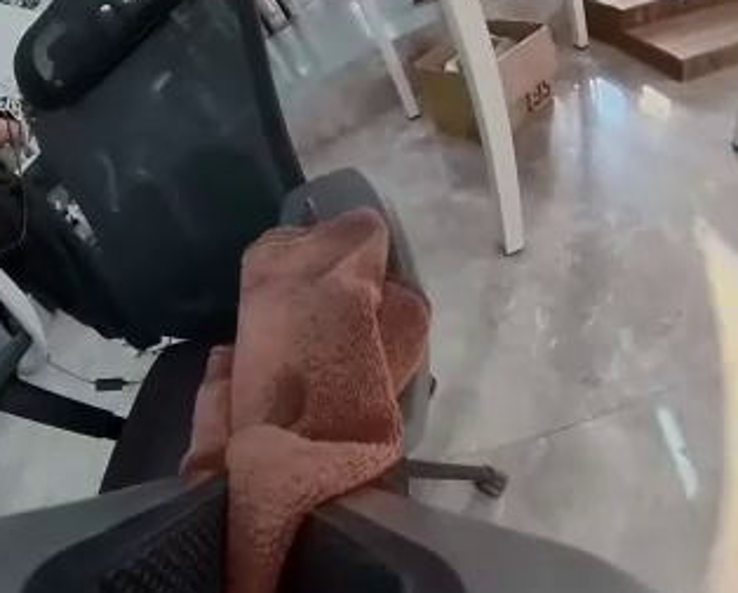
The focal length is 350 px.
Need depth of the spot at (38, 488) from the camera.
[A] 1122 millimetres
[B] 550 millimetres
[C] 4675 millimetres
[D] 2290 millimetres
A

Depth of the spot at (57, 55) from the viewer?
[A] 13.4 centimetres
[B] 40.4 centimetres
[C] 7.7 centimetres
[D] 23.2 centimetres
B

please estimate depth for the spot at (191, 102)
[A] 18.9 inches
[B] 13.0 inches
A

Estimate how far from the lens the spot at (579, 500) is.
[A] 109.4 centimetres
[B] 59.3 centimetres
B

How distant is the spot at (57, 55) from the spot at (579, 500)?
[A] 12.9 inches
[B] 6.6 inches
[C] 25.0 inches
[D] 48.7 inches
D

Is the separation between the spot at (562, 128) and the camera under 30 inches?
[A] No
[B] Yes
A

